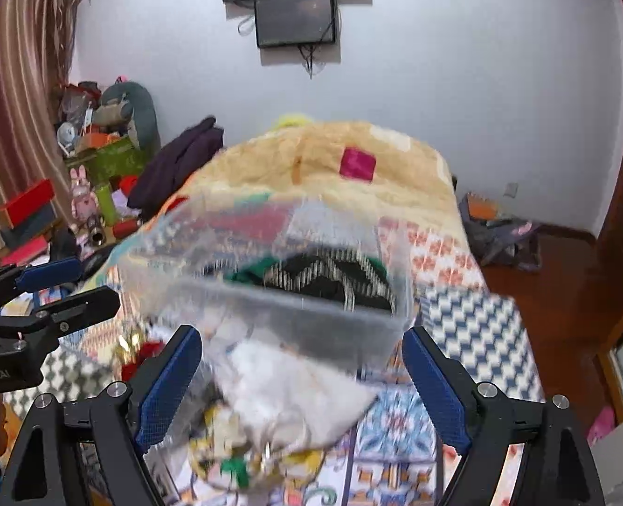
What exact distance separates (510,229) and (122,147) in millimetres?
2073

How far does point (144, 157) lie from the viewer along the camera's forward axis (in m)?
1.503

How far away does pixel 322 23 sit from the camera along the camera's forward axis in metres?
1.022

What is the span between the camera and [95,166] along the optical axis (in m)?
1.211

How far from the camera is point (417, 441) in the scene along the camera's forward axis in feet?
0.567

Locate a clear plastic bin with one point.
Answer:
(290, 315)

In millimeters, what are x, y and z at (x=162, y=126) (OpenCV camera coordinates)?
(-941, -812, 1529)

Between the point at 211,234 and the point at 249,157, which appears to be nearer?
the point at 211,234

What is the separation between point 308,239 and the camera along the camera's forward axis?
44.5 centimetres

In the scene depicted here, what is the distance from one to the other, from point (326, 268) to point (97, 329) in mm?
254

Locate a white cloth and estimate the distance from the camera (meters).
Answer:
(290, 390), 0.181 meters

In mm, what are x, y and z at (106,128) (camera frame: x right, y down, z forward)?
(-1274, -792, 1341)

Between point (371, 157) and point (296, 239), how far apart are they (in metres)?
0.357

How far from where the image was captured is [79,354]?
8.33 inches

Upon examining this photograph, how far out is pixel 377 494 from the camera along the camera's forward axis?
139 millimetres

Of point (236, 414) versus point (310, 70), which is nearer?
point (236, 414)

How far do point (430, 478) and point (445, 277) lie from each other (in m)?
0.310

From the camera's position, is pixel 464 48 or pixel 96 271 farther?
pixel 464 48

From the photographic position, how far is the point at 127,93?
4.278ft
